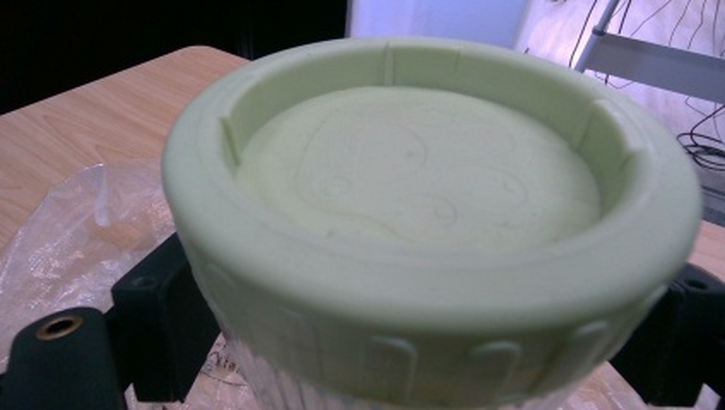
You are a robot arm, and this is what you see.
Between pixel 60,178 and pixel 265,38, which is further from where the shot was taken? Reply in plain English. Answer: Pixel 265,38.
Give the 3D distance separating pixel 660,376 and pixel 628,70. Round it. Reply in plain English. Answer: It's about 175 centimeters.
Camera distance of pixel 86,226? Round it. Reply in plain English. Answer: It's about 19 centimeters away.
